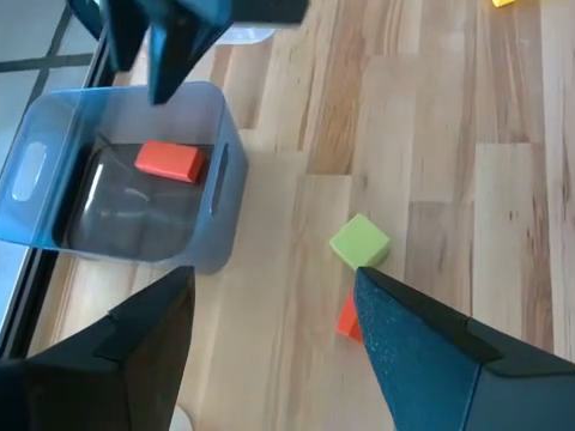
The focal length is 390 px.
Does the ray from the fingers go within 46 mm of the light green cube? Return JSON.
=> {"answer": false}
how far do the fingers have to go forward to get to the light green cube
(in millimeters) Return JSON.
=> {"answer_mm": 149}
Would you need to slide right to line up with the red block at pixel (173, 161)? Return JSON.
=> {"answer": false}
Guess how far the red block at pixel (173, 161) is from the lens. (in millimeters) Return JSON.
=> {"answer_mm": 360}
